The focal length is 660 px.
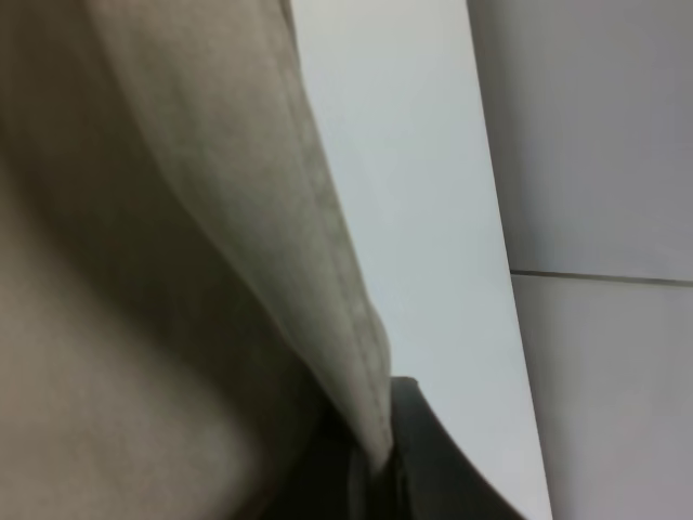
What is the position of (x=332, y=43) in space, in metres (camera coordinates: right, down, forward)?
(-0.006, -0.085, 0.259)

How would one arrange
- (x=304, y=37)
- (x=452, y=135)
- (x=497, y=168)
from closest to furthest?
(x=304, y=37)
(x=452, y=135)
(x=497, y=168)

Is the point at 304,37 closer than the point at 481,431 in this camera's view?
Yes

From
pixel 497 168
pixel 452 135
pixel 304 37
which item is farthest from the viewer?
pixel 497 168

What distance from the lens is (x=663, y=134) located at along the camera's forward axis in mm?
283

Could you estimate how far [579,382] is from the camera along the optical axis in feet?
1.189

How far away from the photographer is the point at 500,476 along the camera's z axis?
0.341 metres

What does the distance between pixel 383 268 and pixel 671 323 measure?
5.52 inches

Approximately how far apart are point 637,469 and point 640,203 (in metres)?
0.150

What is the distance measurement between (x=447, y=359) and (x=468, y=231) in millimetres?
61

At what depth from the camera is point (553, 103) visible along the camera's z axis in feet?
1.044

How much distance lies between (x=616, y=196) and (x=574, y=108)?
0.149 ft

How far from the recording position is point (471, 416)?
1.064 ft

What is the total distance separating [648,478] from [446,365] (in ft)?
0.449

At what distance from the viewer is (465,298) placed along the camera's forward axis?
0.316 m

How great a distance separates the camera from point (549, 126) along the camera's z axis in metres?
0.324

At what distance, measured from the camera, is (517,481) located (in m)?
0.350

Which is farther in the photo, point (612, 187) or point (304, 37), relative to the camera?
point (612, 187)

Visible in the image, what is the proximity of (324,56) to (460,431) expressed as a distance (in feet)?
0.604

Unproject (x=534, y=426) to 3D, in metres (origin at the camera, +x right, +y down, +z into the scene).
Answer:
(0.100, 0.089, 0.357)

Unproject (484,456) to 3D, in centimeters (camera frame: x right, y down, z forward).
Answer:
(6.8, 9.8, 33.2)

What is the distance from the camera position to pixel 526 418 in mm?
352
